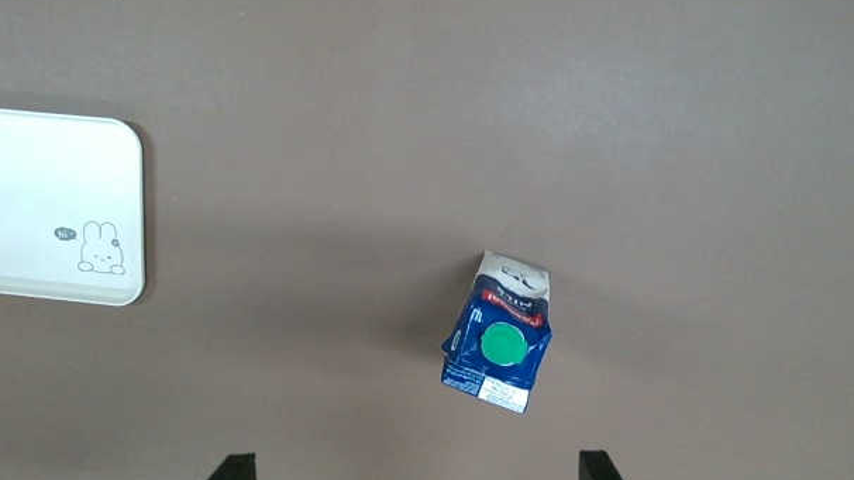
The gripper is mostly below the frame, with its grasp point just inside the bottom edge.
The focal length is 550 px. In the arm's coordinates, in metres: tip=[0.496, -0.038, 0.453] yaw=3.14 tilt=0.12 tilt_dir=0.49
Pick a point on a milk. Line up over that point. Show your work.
Milk: at (496, 338)
Going straight down, the gripper lands at: (484, 245)
Error right in the picture: about 0.018 m
Error up in the picture: about -0.043 m
Picture right, in the arm's axes = (cos(yaw), sin(yaw)) = (cos(3.14), sin(3.14)) = (-1.000, 0.002)
Picture up, in the arm's axes = (-sin(yaw), cos(yaw)) = (-0.002, -1.000)
Move = error right * picture right + error up * picture up = 0.018 * (-1.000, 0.002) + (-0.043) * (-0.002, -1.000) = (-0.018, 0.043) m
Target = tip + move = (0.496, -0.038) + (-0.018, 0.043) = (0.478, 0.005) m
Length of the move = sqrt((-0.018)^2 + 0.043^2) = 0.047 m
Already lined up (within 0.02 m)? 0.047 >= 0.02, so no
